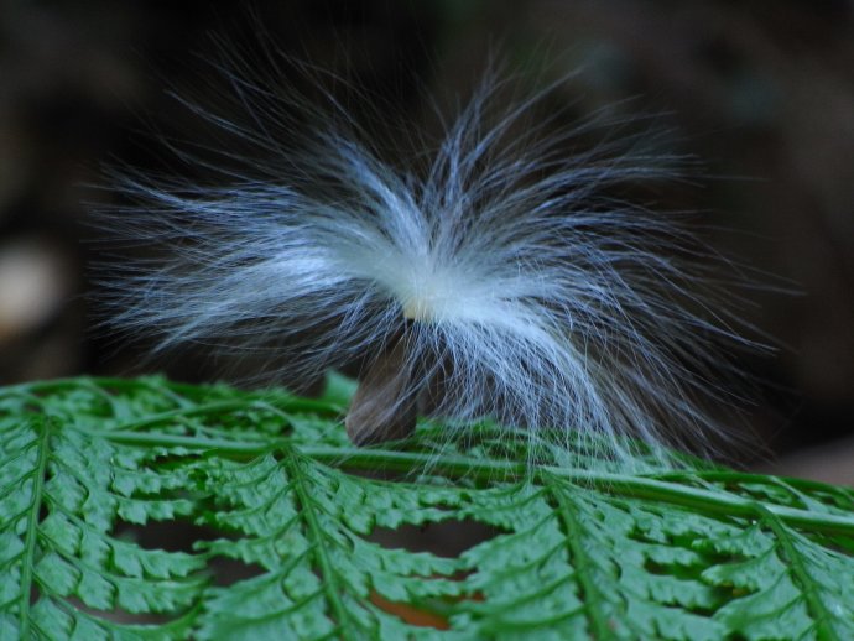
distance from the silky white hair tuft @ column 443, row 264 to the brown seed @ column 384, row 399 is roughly 0.6 inches
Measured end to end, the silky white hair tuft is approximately 2.1 inches.
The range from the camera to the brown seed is 4.3 inches.
